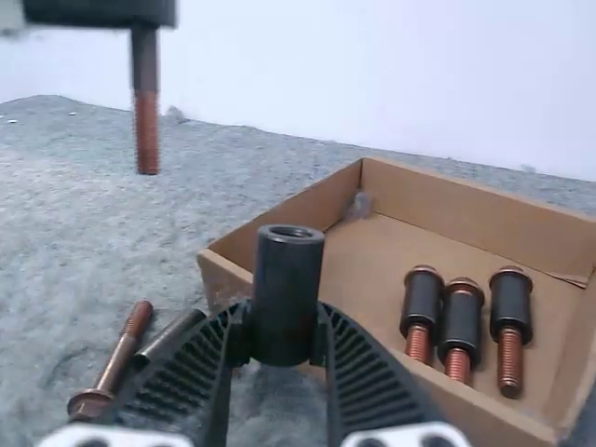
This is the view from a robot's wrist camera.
Question: What's the distance from my viewpoint to point (x=514, y=105)?
Answer: 38.7 cm.

Question: In terms of distance to the camera, which is greater: point (x=426, y=408) or point (x=252, y=421)?
Answer: Point (x=252, y=421).

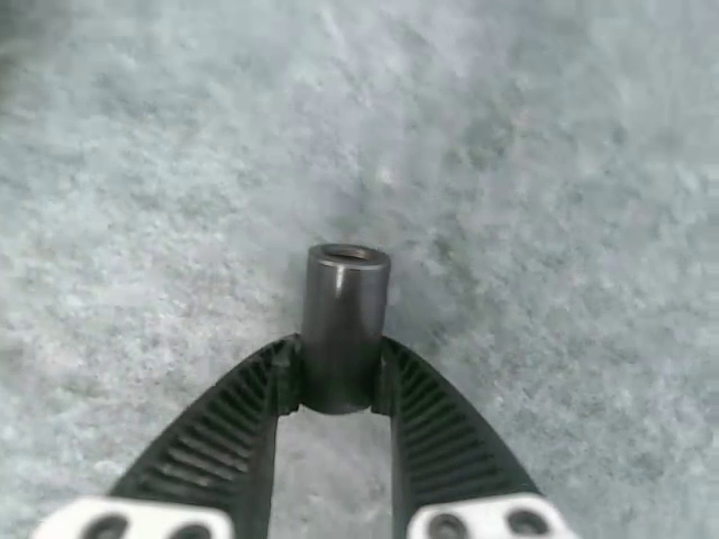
Question: What's the distance from my viewpoint to the dark sleeve seen at (x=345, y=318)?
Answer: 10.8 cm.

